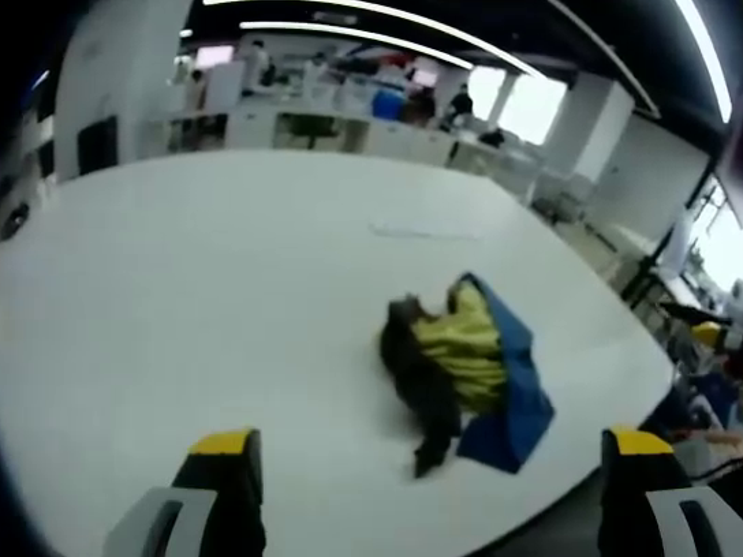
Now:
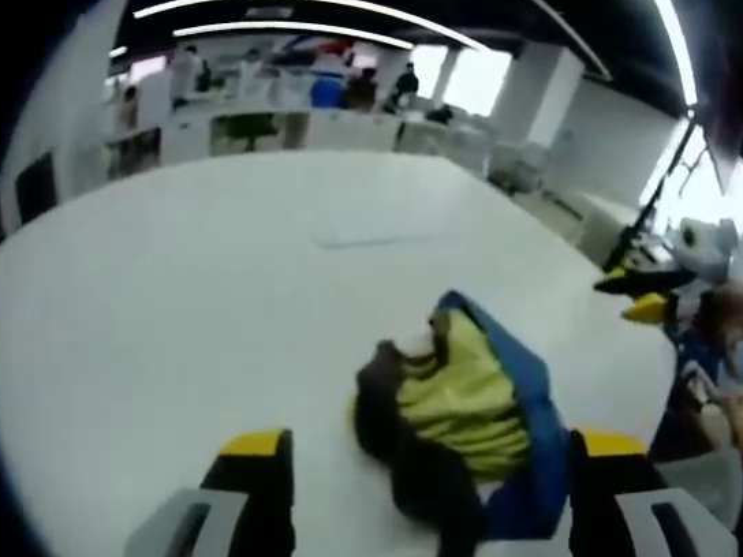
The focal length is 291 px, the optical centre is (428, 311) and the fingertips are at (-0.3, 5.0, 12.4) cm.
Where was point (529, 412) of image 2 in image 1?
[509, 359]
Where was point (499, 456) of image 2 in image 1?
[480, 386]
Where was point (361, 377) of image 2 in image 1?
[391, 306]
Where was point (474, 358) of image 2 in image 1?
[473, 310]
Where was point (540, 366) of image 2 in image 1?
[526, 332]
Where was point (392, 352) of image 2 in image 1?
[416, 306]
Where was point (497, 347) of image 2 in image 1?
[492, 309]
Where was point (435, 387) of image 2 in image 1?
[441, 326]
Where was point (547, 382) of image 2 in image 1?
[530, 345]
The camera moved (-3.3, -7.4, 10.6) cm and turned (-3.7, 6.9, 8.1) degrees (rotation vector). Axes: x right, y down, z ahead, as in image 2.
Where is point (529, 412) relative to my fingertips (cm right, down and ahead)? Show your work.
Match in image 1: (509, 359)
Lens distortion: too large to triangulate
Estimated depth ≈ 25.2 cm
Right of the camera ≈ 9.5 cm
Down from the camera ≈ 9.6 cm
From the fingertips = (right, down, depth) - fingertips = (9.5, 9.6, 25.2) - (-0.3, 5.0, 12.4) = (9.8, 4.6, 12.8) cm
Would the fingertips close on that exact spot? no
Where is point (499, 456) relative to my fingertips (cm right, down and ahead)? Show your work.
Match in image 1: (480, 386)
Lens distortion: too large to triangulate
Estimated depth ≈ 24.2 cm
Right of the camera ≈ 6.6 cm
Down from the camera ≈ 13.5 cm
From the fingertips = (right, down, depth) - fingertips = (6.6, 13.5, 24.2) - (-0.3, 5.0, 12.4) = (6.9, 8.5, 11.8) cm
Would the fingertips close on that exact spot? no
